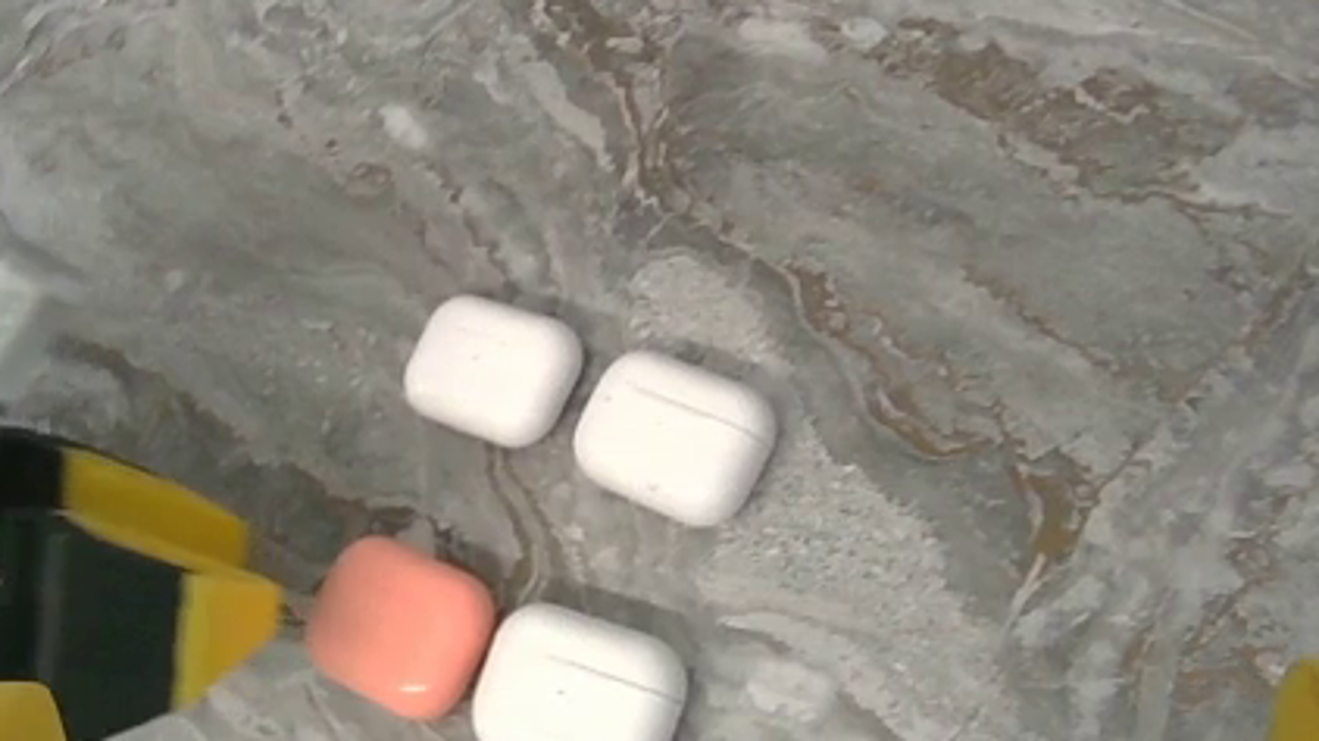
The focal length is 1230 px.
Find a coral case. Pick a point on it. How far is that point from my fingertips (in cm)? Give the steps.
Where the fingertips would meet: pixel (668, 729), depth ≈ 9.3 cm
Coral case: pixel (404, 630), depth ≈ 35.9 cm
Ahead = object depth - fingertip depth = 35.9 - 9.3 = 26.6 cm
Right of the fingertips ≈ -7.5 cm
Down from the fingertips ≈ 7.2 cm
Straight-line distance = √(ahead² + right² + down²) = √(26.6² + (-7.5)² + 7.2²) = 28.6 cm
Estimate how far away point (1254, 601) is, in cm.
30.2
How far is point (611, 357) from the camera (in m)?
0.41
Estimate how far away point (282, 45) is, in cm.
54.9
